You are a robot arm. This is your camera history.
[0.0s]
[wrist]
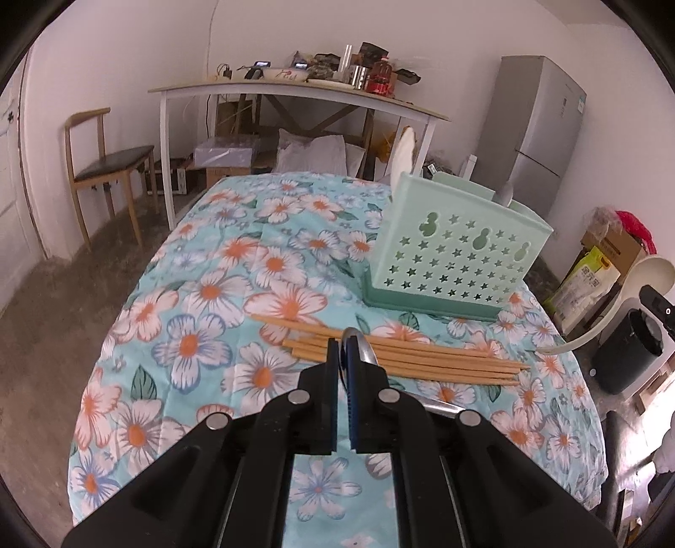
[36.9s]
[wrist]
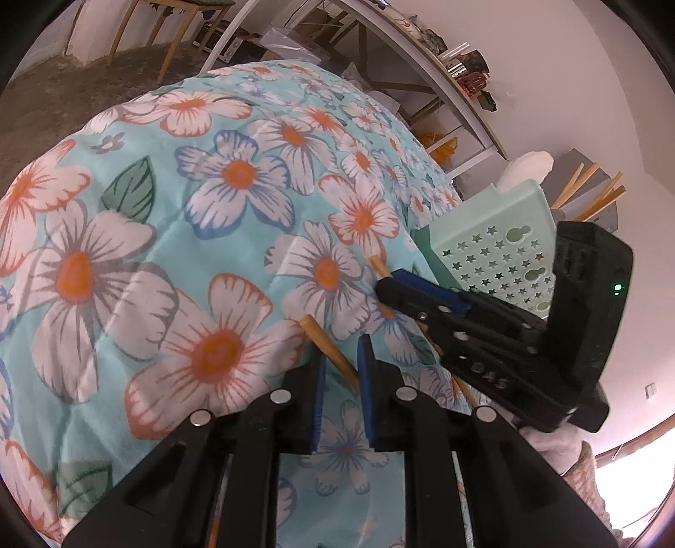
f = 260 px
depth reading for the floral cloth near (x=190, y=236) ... 8.7 cm
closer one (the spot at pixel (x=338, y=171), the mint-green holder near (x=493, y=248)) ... the spot at pixel (x=338, y=171)
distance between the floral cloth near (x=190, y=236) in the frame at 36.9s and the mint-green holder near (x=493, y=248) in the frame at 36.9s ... 23.4 cm
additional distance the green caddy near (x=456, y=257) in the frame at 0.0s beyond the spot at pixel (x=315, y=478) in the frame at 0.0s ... 10.1 cm
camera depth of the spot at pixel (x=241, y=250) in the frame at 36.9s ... 10.1 cm
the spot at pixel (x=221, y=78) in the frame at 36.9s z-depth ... 15.2 cm
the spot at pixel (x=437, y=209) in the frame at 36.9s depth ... 33.5 cm
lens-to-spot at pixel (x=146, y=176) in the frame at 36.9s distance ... 7.7 cm
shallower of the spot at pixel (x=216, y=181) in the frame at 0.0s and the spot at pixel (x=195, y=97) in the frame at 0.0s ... the spot at pixel (x=216, y=181) in the frame at 0.0s
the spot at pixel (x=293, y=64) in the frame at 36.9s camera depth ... 27.6 cm
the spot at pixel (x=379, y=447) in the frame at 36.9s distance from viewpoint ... 6.4 cm
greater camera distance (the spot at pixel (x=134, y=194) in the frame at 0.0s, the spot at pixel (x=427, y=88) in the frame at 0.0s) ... the spot at pixel (x=427, y=88) in the frame at 0.0s
